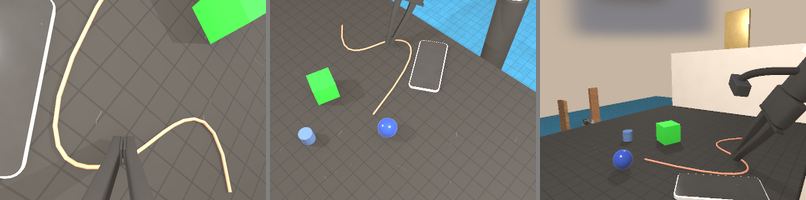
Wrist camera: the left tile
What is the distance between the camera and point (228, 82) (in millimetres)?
244

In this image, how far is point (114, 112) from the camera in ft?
0.58

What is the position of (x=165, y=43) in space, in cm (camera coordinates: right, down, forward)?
(3.8, -6.6, 21.2)

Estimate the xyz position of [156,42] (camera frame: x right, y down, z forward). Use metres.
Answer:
(0.027, -0.065, 0.207)

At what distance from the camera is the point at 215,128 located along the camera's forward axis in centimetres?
22.4

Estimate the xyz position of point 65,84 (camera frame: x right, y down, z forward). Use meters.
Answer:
(-0.061, -0.014, 0.162)

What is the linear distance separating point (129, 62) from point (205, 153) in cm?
13.9

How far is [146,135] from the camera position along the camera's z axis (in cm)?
18.6

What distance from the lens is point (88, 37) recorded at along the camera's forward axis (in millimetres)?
177

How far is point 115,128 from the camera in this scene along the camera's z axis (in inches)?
6.86

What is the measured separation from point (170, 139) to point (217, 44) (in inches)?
5.76

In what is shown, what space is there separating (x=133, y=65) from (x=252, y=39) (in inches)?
8.09

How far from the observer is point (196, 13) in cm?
23.6

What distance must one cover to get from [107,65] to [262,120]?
0.773ft

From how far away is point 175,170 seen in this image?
0.634ft

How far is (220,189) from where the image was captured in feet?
0.70

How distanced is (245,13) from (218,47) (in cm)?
5.7

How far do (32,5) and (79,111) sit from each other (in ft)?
0.32
